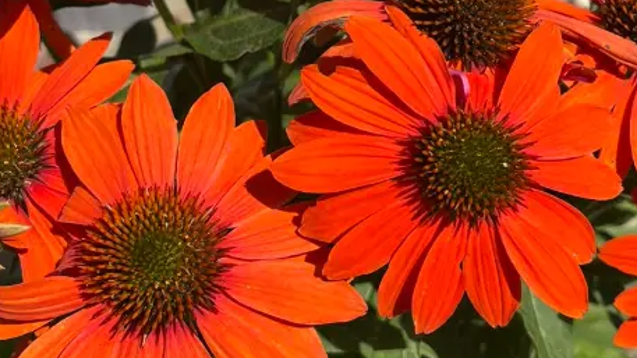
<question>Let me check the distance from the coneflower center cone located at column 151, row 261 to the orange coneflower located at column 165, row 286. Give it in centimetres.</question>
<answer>Roughly 0.6 cm.</answer>
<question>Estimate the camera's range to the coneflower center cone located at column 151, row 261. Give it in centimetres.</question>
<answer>The depth is 25.6 cm.</answer>
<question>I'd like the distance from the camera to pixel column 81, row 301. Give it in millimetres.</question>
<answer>Estimated at 258 mm.</answer>
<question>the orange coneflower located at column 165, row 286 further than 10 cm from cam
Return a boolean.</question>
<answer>True</answer>
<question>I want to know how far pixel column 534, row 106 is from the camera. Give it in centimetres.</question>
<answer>Maybe 26.4 cm.</answer>
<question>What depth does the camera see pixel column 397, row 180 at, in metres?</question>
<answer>Looks like 0.266 m.</answer>
